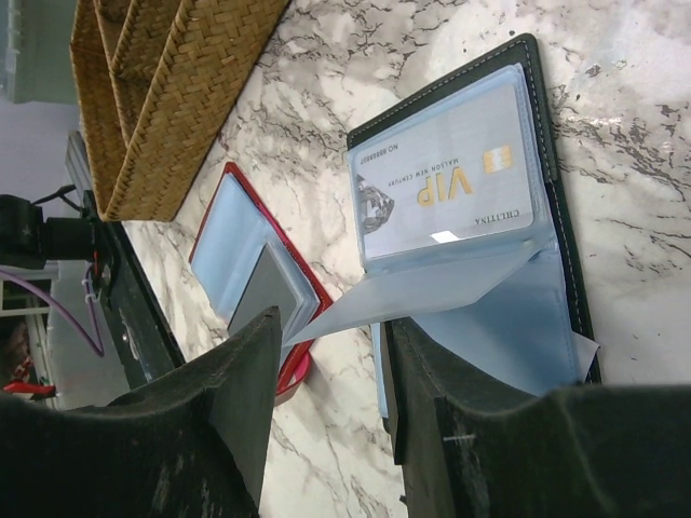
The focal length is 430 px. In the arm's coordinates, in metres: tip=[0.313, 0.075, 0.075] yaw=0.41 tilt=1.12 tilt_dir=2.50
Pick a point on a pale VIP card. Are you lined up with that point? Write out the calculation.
Pale VIP card: at (445, 180)
Where the gripper would land if lowered straight down: (345, 316)
Gap right in the picture: about 0.014 m
Gap up in the picture: about 0.053 m
Picture right, in the arm's axes = (cos(yaw), sin(yaw)) = (cos(0.41), sin(0.41)) = (0.917, 0.399)
Picture up, in the arm's axes = (-sin(yaw), cos(yaw)) = (-0.399, 0.917)
Move = gap right * picture right + gap up * picture up = 0.014 * (0.917, 0.399) + 0.053 * (-0.399, 0.917) = (-0.008, 0.054) m
Goal = tip + move = (0.313, 0.075) + (-0.008, 0.054) = (0.305, 0.129) m
Length of the move = sqrt((-0.008)^2 + 0.054^2) = 0.055 m
Lined up (within 0.02 m)? 0.055 >= 0.02, so no
